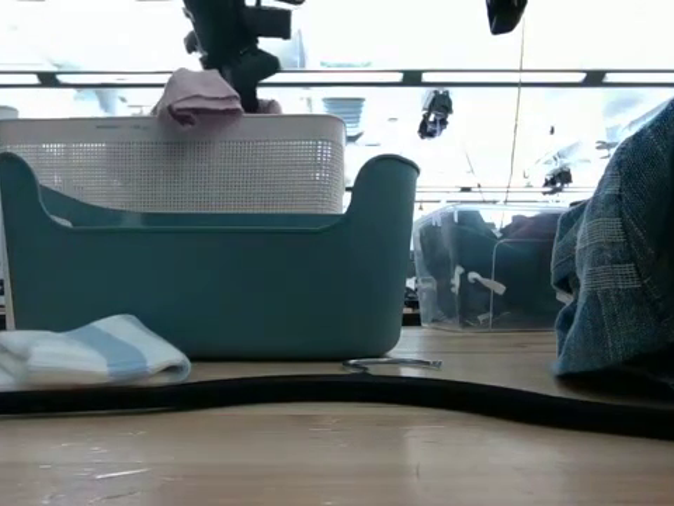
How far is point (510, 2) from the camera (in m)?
0.41
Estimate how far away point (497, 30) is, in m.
0.42
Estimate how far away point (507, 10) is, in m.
0.39
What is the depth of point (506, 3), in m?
0.42
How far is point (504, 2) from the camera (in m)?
0.42
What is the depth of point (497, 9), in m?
0.42
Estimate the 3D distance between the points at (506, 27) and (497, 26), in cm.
1.0
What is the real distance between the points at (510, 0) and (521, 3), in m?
0.02
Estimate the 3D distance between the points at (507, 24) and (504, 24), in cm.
0.3
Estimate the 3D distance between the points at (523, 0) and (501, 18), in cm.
2.0
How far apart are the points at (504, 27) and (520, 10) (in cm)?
2.3
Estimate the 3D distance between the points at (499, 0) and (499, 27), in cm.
2.7
